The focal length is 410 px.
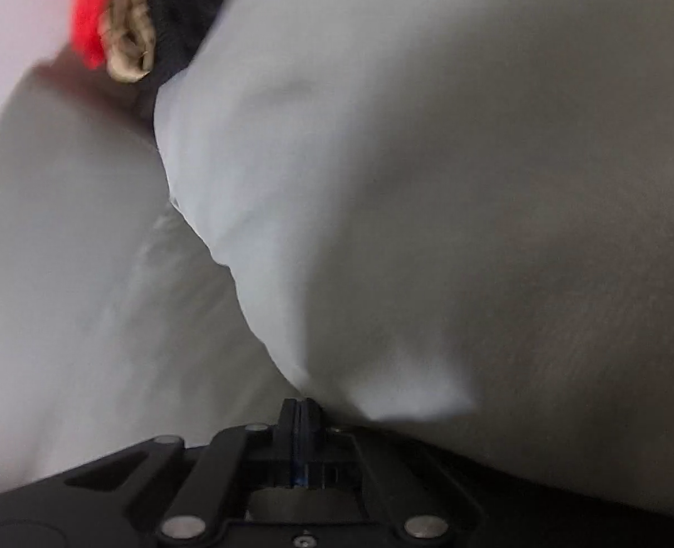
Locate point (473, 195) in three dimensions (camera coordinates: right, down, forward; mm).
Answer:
(28, -16, 81)

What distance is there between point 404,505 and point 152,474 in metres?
0.05

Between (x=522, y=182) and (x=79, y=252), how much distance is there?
20.11 inches

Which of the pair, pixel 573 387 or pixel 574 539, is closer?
pixel 574 539

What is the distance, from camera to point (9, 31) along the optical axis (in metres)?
0.36

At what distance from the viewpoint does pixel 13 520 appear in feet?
0.14

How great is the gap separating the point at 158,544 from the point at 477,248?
79 mm

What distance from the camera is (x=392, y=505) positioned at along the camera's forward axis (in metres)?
0.06

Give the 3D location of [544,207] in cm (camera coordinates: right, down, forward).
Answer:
(3.9, -1.3, 7.0)

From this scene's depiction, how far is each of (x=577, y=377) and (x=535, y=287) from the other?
0.02 metres

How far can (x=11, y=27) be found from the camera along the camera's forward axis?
359mm

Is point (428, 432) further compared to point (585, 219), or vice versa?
point (428, 432)

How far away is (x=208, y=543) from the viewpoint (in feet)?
0.16

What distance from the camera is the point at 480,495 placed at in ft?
0.21

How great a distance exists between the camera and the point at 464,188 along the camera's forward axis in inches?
3.26

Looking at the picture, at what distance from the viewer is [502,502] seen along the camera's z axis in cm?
6.0

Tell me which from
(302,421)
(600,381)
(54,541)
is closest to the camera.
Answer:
(54,541)
